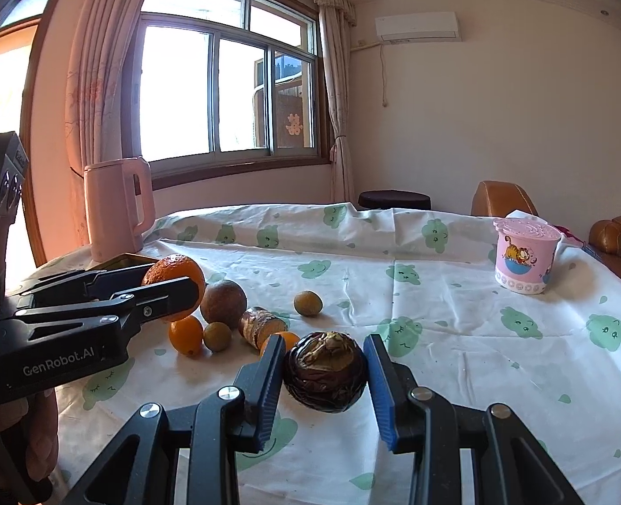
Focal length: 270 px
**Question:** The spot at pixel (315,429) or the spot at pixel (383,348), farther from camera? Reply in plain English.
**Answer:** I'd go with the spot at pixel (315,429).

**Question:** Tell me how far into the scene the dark wrinkled fruit at (324,371) sits, measured from the camera. Measure in millimetres. Reply in plain English.
**Answer:** It's roughly 98 mm from the lens.

**Question:** From the viewpoint of this shot, is the spot at pixel (390,420) under 100 mm away? (yes/no)
**Answer:** Yes

**Question:** Has the spot at pixel (375,157) got more than 1000 mm of space between it and the camera? (yes/no)
**Answer:** Yes

**Question:** Which one is closer to the lens, the spot at pixel (224,197) or the spot at pixel (420,176), in this image? Reply in plain English.
**Answer:** The spot at pixel (224,197) is in front.

**Question:** Say the depth of the spot at pixel (328,133). Measure in millimetres. Reply in plain English.
**Answer:** Its depth is about 2320 mm.

**Question:** Calculate the distance from the dark wrinkled fruit at (324,371) to the spot at pixel (420,176). Measure in millimetres. Reply in plain English.
**Answer:** It's about 2496 mm.

